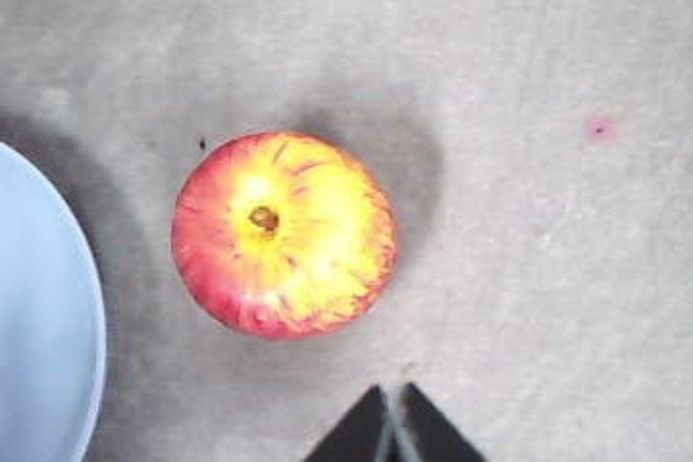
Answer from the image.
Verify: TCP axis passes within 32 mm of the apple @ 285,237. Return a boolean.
false

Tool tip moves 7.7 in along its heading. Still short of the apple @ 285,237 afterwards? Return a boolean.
false

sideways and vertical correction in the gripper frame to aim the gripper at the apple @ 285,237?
left: 36 mm; down: 30 mm

